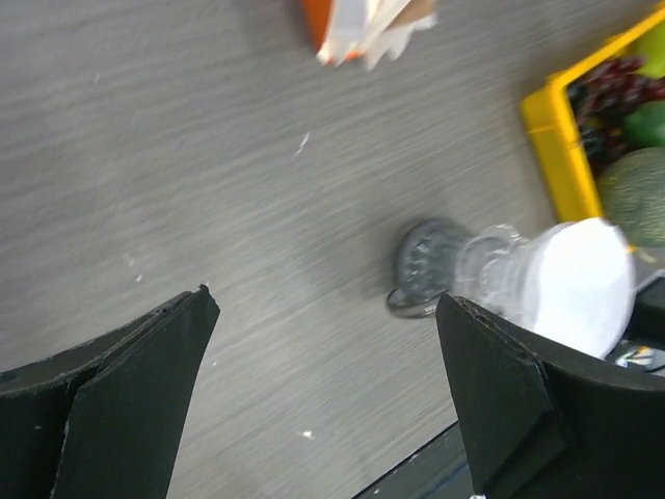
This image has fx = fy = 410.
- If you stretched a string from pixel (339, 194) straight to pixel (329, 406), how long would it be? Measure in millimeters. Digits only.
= 220
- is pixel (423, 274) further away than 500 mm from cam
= no
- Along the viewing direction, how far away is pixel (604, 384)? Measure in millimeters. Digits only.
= 63
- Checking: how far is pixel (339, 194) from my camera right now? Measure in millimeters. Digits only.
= 410
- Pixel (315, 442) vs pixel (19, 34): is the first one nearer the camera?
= no
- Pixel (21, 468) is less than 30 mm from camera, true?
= no
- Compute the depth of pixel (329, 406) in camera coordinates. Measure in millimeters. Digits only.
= 427
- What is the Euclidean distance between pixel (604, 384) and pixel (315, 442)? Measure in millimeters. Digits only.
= 406
